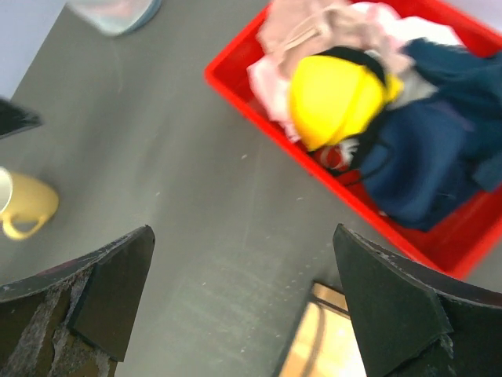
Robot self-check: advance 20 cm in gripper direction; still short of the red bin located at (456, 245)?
no
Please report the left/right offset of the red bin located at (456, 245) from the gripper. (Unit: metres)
It comes to 0.267 m right.
